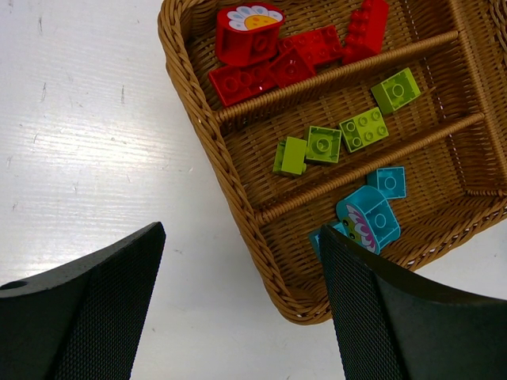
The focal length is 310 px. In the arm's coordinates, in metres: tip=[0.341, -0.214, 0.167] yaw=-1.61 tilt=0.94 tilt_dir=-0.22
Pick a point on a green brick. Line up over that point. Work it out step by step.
Green brick: at (398, 90)
Spot straight below the gripper: (208, 215)
Gap right in the picture: about 0.188 m
Gap up in the picture: about 0.128 m
Picture right, in the arm's axes = (cos(yaw), sin(yaw)) = (cos(-1.61), sin(-1.61)) = (-0.039, -0.999)
Picture up, in the arm's axes = (-sin(yaw), cos(yaw)) = (0.999, -0.039)
Move = gap right * picture right + gap up * picture up = 0.188 * (-0.039, -0.999) + 0.128 * (0.999, -0.039) = (0.121, -0.193) m
Goal = tip + move = (0.341, -0.214) + (0.121, -0.193) = (0.462, -0.407) m
Distance to move = sqrt(0.121^2 + (-0.193)^2) = 0.228 m
Lined up before moving (within 0.02 m)? 0.228 >= 0.02, so no
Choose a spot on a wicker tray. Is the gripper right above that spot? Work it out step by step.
Wicker tray: at (470, 95)
Spot straight below the gripper: (208, 215)
Gap right in the picture: about 0.253 m
Gap up in the picture: about 0.123 m
Picture right, in the arm's axes = (cos(yaw), sin(yaw)) = (cos(-1.61), sin(-1.61)) = (-0.039, -0.999)
Picture up, in the arm's axes = (-sin(yaw), cos(yaw)) = (0.999, -0.039)
Move = gap right * picture right + gap up * picture up = 0.253 * (-0.039, -0.999) + 0.123 * (0.999, -0.039) = (0.113, -0.258) m
Goal = tip + move = (0.341, -0.214) + (0.113, -0.258) = (0.454, -0.472) m
Distance to move = sqrt(0.113^2 + (-0.258)^2) = 0.282 m
Lined up (within 0.02 m)? 0.282 >= 0.02, so no
